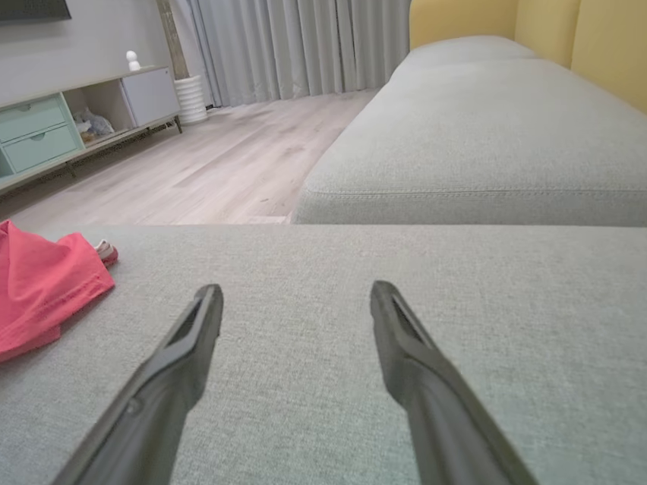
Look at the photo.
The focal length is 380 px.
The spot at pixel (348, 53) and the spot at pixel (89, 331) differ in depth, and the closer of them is the spot at pixel (89, 331).
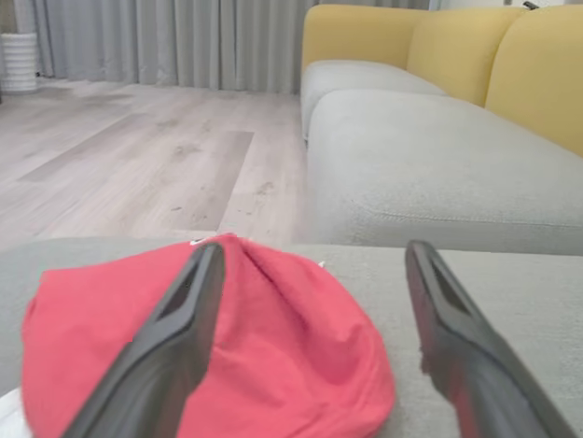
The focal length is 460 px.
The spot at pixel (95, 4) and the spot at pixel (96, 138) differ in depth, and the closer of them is the spot at pixel (96, 138).
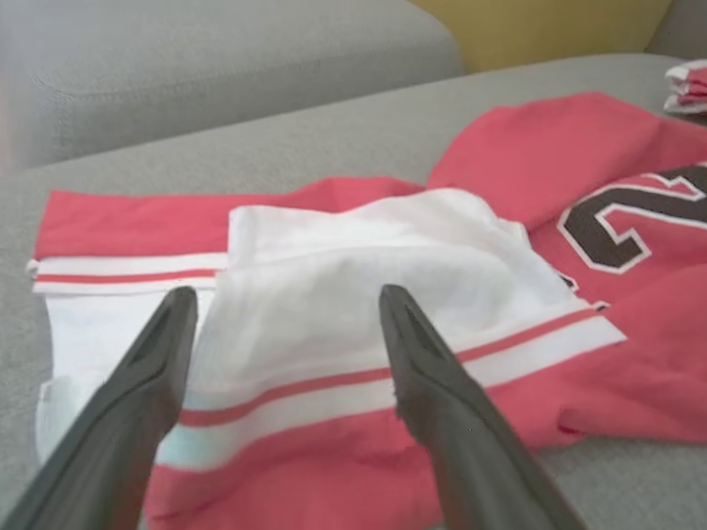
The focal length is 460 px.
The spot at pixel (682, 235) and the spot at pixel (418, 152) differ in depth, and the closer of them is the spot at pixel (682, 235).
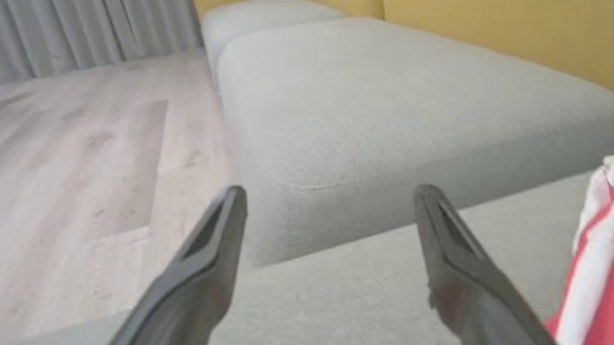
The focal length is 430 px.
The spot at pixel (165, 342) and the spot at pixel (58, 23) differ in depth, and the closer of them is the spot at pixel (165, 342).
